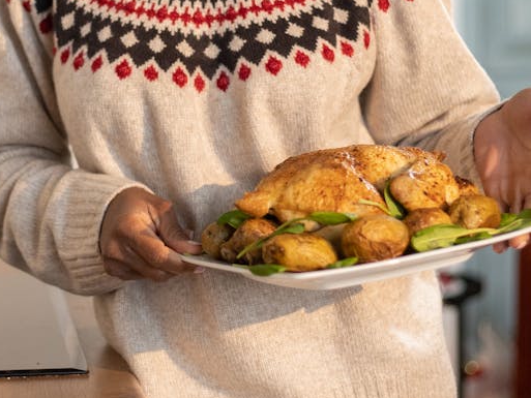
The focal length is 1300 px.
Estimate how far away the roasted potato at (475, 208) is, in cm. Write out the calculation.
Opposite edges: (449, 211), (501, 211)
Actual size ≈ 4.0 cm
Apparent size = 501 - 449 = 52 px
Depth = focal length × actual size / apparent size = 1300 × 4.0 / 52 = 100.0 cm
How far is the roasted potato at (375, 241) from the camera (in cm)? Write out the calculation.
Opposite edges: (340, 238), (410, 238)
Actual size ≈ 4.9 cm
Apparent size = 410 - 340 = 70 px
Depth = focal length × actual size / apparent size = 1300 × 4.9 / 70 = 91.0 cm
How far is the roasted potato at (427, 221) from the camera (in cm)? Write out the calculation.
Opposite edges: (406, 225), (448, 215)
Actual size ≈ 3.2 cm
Apparent size = √((448 - 406)² + (225 - 215)²) = 43 px
Depth = focal length × actual size / apparent size = 1300 × 3.2 / 43 = 96.7 cm
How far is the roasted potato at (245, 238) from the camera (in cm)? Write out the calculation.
Opposite edges: (261, 218), (234, 263)
Actual size ≈ 3.8 cm
Apparent size = √((261 - 234)² + (263 - 218)²) = 52 px
Depth = focal length × actual size / apparent size = 1300 × 3.8 / 52 = 95.0 cm
